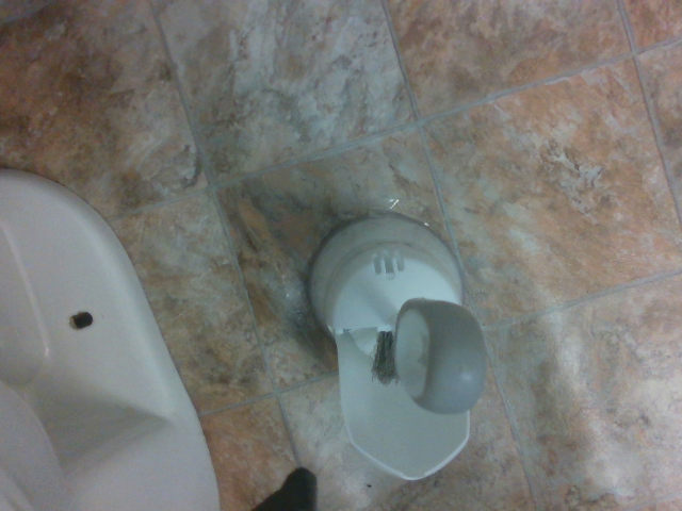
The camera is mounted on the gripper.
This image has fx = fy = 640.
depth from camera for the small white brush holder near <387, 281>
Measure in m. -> I'd estimate 0.414 meters.
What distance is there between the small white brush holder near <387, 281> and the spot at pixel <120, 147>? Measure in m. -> About 0.316 meters, straight-line.
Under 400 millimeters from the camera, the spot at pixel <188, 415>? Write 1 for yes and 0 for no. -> 0
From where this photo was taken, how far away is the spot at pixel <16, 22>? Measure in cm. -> Close to 59.0 centimeters.
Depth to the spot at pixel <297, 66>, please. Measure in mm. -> Somewhere near 589 millimeters.
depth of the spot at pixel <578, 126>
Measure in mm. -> It's roughly 585 millimeters from the lens.
